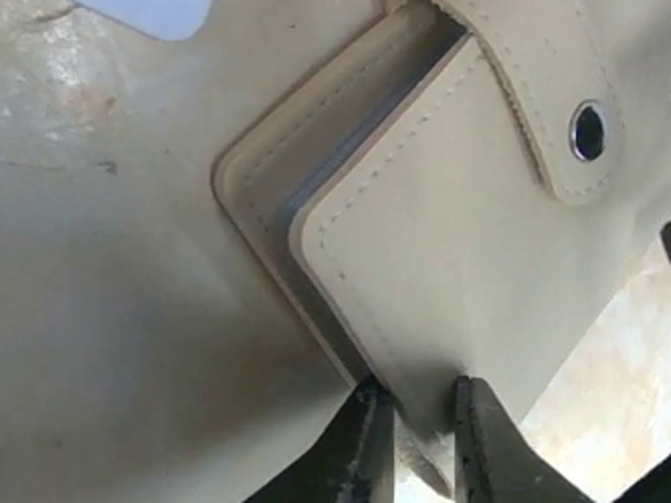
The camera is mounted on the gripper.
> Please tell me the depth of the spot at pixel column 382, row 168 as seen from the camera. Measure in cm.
12.3 centimeters
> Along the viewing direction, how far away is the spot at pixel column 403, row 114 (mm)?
123 millimeters
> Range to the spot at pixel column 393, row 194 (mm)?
126 millimeters
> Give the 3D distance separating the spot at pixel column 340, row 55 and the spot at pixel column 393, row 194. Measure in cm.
2.7 centimeters
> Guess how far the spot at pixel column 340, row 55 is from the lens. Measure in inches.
5.5 inches
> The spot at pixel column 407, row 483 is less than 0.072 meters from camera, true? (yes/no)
No
